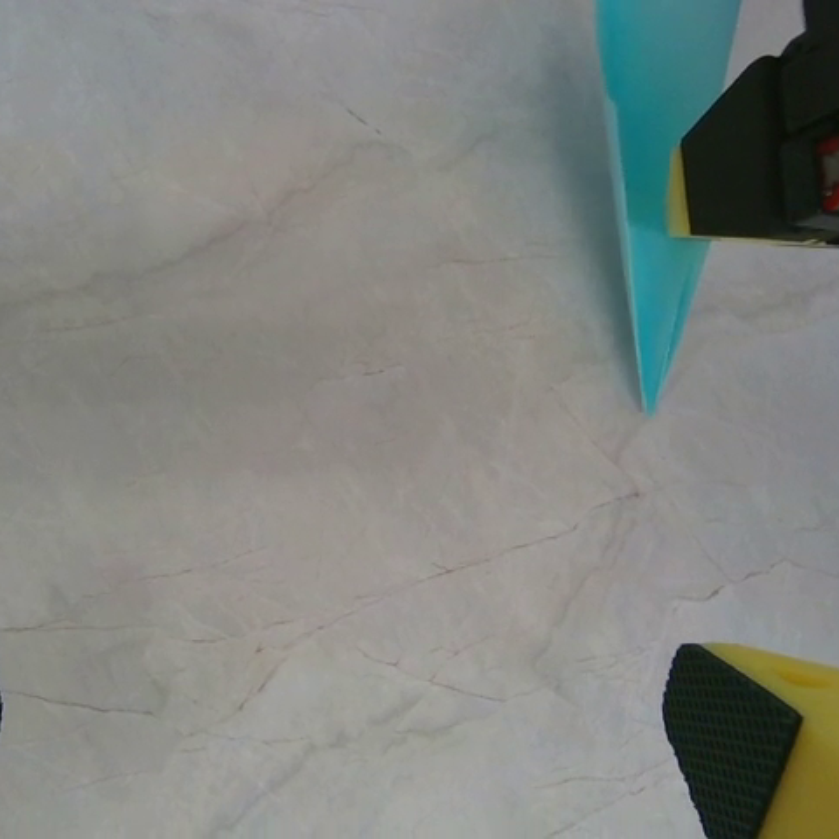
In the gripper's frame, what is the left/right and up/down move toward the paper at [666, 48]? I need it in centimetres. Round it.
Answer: right by 15 cm; up by 9 cm
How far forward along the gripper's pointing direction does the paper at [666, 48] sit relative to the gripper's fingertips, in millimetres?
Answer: roughly 265 mm
